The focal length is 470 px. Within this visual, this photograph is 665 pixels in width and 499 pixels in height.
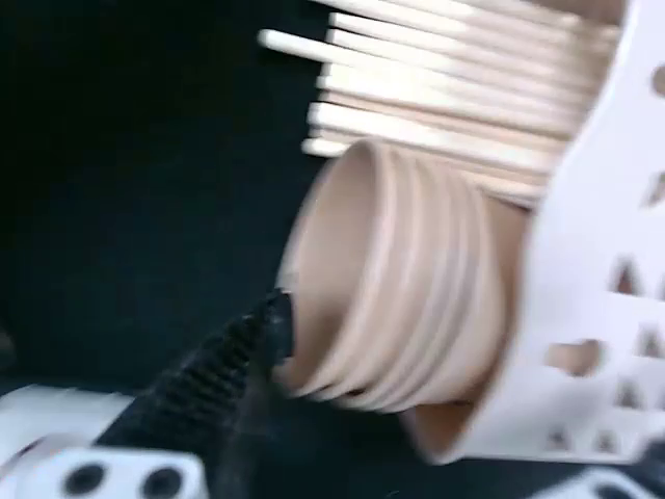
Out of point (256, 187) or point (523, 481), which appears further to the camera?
point (523, 481)

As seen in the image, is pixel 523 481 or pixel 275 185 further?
pixel 523 481

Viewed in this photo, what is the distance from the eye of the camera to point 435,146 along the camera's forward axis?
174 mm

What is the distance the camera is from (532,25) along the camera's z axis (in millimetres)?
169

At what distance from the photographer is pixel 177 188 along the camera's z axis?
0.17 meters

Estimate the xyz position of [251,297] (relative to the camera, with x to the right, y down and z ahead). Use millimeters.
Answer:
(-29, 21, 182)

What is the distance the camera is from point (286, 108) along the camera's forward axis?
0.548 ft

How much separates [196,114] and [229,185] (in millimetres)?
26

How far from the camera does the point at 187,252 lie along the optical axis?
0.17m

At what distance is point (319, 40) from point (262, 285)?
0.09 m

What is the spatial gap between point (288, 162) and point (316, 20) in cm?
4.9

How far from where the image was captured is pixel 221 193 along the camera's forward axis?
172mm

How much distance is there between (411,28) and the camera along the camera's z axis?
0.16m

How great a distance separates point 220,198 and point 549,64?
12.9 cm

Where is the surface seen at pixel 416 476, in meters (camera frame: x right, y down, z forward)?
(0.041, 0.106, 0.216)

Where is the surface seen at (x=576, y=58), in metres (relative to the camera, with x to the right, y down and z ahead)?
(0.092, -0.068, 0.174)

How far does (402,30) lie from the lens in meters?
0.16

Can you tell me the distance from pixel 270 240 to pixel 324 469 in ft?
0.35

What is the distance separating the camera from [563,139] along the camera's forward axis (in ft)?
0.59

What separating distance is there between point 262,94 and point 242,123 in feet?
0.04
